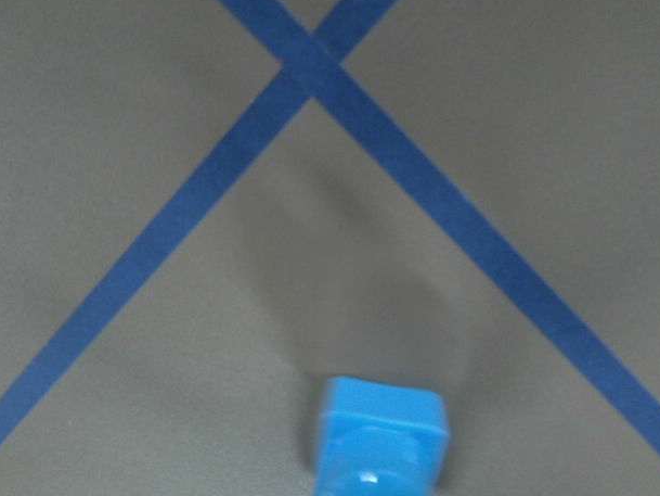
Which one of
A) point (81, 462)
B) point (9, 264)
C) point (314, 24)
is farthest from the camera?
point (81, 462)

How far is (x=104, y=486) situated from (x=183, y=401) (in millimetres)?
49

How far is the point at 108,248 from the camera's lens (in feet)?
0.492

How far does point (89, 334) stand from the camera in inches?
6.28

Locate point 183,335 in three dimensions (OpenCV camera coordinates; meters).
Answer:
(-0.046, 0.027, 0.157)

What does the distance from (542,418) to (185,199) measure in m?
0.127

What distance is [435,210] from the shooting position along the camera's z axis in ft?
0.461

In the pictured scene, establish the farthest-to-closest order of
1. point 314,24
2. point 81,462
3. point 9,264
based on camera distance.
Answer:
point 81,462, point 9,264, point 314,24

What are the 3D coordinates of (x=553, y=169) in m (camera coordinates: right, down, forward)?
(0.060, -0.021, 0.135)

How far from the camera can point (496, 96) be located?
0.131 m

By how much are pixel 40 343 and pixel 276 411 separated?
0.079 meters

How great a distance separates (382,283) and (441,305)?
0.019 m

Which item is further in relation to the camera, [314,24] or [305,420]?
[305,420]

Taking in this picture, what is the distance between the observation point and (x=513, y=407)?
15.6 cm

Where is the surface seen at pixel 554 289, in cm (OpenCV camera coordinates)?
(6.4, 1.2, 14.4)

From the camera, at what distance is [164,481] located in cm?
17.4

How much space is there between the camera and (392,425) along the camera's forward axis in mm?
143

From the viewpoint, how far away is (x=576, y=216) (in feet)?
0.453

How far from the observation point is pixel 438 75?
0.131 metres

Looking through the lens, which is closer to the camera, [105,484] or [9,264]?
[9,264]

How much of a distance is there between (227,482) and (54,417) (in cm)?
6.3

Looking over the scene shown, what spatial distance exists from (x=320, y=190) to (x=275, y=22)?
0.045 metres

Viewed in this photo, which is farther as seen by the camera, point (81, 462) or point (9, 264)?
point (81, 462)
